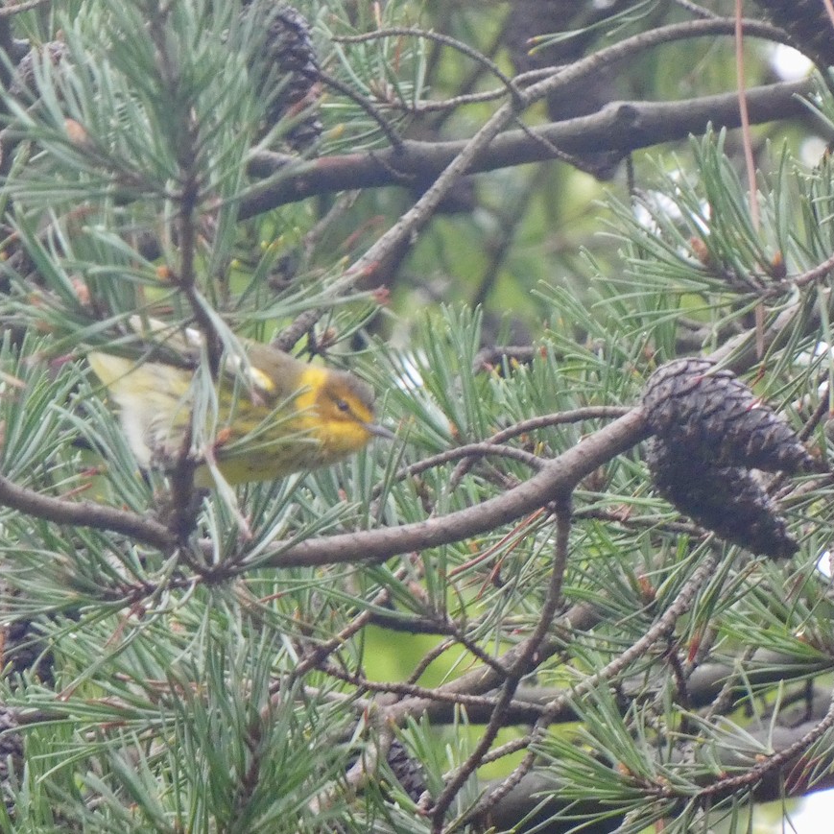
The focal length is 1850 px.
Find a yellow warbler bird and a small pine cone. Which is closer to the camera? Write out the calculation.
Yellow warbler bird: pixel (249, 413), depth ≈ 57.3 cm
Small pine cone: pixel (719, 418), depth ≈ 50.2 cm
Compare the depths: 50.2 < 57.3
Closer: small pine cone
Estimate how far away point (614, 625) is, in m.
0.580
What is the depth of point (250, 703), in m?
0.500
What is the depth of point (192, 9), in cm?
42.5
